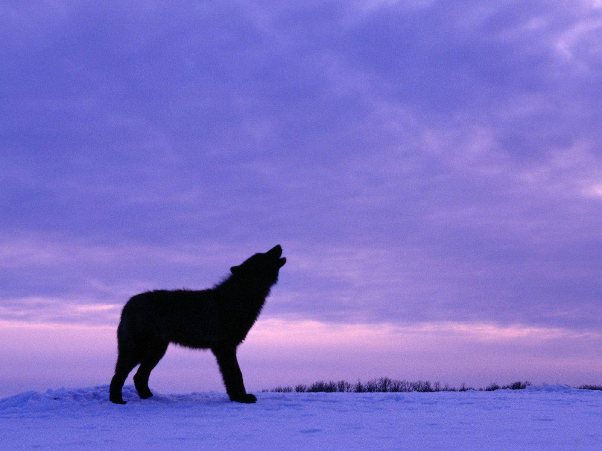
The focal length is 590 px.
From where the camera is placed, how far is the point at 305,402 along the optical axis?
9320 mm

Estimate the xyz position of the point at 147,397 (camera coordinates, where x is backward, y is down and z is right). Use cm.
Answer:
(-990, 291, -260)

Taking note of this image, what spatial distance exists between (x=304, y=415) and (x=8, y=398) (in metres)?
5.02

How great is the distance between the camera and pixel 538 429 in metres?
6.98

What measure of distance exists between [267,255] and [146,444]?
4.39 meters

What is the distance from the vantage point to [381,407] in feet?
29.5

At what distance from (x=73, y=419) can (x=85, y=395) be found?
81.7 inches

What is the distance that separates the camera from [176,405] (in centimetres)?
919

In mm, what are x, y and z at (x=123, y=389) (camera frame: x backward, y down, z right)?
(-10281, 2881, -3119)

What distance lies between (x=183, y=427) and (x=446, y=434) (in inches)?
121

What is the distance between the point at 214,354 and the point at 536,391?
6797mm

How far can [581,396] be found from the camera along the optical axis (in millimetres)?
10992

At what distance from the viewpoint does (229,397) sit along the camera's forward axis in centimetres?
984

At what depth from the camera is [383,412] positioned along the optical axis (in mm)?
8453

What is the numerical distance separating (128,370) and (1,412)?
1873mm

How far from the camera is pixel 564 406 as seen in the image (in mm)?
9492

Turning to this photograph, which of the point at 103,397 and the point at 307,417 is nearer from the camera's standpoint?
the point at 307,417

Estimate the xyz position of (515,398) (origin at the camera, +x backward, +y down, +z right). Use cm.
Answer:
(-1033, 305, 378)

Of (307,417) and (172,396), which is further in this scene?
(172,396)

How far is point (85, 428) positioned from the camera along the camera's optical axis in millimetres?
7047
